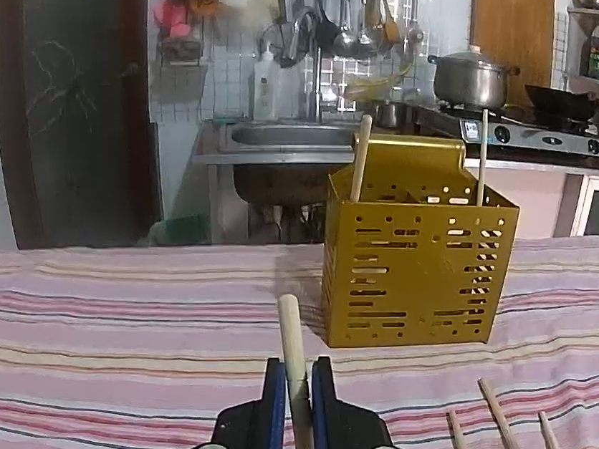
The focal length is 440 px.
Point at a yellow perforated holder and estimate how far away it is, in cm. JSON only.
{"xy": [416, 266], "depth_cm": 34.3}
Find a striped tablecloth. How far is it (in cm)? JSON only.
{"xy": [46, 379], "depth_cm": 30.0}
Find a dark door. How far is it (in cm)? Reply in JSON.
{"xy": [75, 80], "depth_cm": 137.7}
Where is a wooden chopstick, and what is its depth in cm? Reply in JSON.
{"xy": [289, 331], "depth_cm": 13.2}
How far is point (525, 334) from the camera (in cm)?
38.1
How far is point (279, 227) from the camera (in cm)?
135.9
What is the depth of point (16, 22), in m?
1.218
